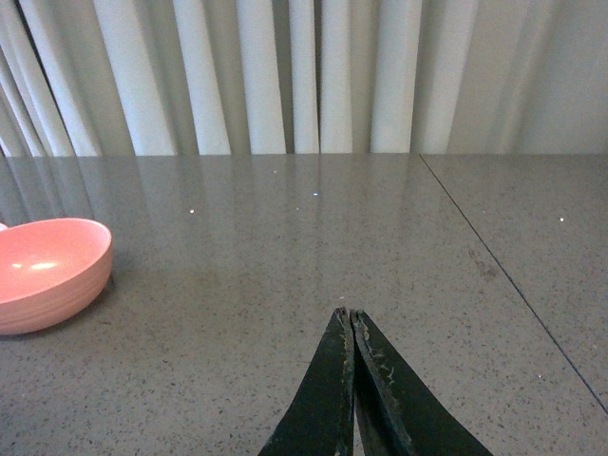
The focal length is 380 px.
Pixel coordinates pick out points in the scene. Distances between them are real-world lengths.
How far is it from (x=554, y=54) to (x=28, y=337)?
0.85m

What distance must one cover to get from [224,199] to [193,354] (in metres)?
0.29

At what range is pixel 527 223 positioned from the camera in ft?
1.57

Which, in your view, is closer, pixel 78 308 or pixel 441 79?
pixel 78 308

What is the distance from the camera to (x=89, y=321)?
13.17 inches

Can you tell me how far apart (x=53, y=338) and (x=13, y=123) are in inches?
23.98

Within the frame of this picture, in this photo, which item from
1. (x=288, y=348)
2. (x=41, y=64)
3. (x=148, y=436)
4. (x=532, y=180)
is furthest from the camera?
(x=41, y=64)

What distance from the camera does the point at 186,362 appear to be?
29.4 centimetres

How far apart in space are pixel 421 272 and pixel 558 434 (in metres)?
0.18

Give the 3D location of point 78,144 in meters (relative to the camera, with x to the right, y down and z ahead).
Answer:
(-0.436, -0.169, 0.723)

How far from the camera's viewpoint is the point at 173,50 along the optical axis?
663mm

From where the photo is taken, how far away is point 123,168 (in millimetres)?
663

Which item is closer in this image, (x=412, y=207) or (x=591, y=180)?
(x=412, y=207)

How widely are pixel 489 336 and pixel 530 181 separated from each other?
388 millimetres

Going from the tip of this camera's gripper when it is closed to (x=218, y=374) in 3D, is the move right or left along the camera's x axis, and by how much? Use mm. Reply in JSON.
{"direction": "left", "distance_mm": 73}

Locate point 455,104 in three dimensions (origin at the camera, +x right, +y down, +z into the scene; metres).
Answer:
(0.277, -0.235, 0.691)

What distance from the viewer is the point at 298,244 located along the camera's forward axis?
0.44 metres

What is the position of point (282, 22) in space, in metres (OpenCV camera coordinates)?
(-0.037, -0.355, 0.633)

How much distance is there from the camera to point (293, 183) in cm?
60.0

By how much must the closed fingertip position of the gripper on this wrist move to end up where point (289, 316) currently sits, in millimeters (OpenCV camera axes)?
(-21, 53, 237)

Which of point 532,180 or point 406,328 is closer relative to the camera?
point 406,328

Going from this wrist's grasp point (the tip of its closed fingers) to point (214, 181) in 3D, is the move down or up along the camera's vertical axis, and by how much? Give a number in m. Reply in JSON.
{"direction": "up", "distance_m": 0.104}

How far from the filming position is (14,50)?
2.059 feet

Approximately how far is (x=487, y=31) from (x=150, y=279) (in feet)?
2.16

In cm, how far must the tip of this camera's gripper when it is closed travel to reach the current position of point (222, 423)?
19.2

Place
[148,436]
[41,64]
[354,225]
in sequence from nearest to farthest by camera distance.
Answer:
1. [148,436]
2. [354,225]
3. [41,64]

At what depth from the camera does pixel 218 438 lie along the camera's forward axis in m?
0.24
